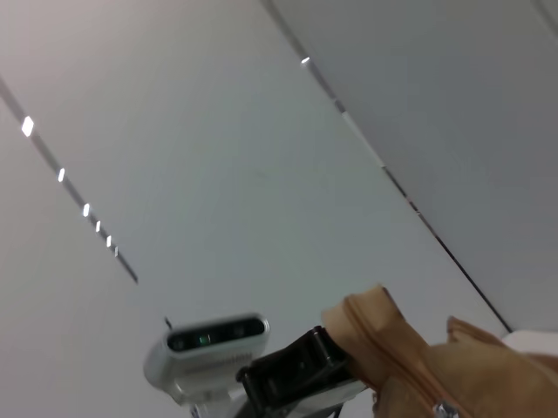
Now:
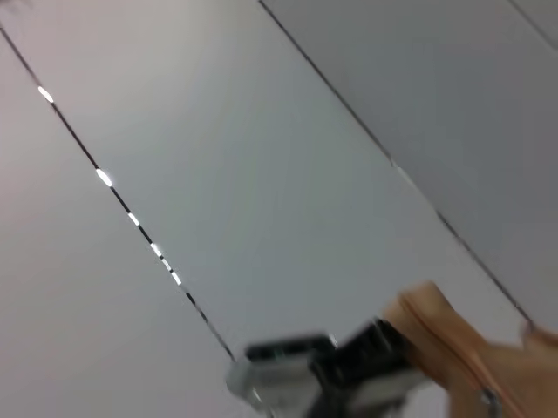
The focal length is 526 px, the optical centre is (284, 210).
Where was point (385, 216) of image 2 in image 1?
[335, 178]
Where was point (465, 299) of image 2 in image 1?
[412, 265]
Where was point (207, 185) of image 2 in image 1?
[142, 140]
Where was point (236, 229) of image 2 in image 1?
[175, 189]
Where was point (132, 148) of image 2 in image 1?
[56, 94]
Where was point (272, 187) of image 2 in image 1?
[215, 144]
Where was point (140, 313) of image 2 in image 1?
[66, 278]
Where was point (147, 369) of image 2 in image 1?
[74, 338]
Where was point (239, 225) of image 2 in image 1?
[178, 184]
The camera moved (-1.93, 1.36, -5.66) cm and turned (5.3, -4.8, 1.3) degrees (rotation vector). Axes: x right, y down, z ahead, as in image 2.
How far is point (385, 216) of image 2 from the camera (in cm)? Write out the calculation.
Match in image 1: (335, 178)
Lens distortion: small
Corrected for the turn = (335, 178) rotated by (-5.3, 4.8, -1.3) degrees = (380, 225)
Shift in y = 225 − 216 = 9 px, too small to triangulate
Depth by eye ≈ 87.6 cm
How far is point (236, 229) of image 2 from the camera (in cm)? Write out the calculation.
Match in image 1: (175, 189)
Lens distortion: small
Corrected for the turn = (175, 189) rotated by (-5.3, 4.8, -1.3) degrees = (220, 240)
Shift in x = 220 − 236 = -16 px
Pixels from centre = 220 − 284 = -64 px
Depth = (focal length × move right − pixels from centre × move ahead) ÷ shift = (526 × (-1.93) − (-64) × (-5.66)) ÷ (-16) = (-1015.18 − 362.24) ÷ (-16) = -1377.42 ÷ (-16) = 86.1 cm
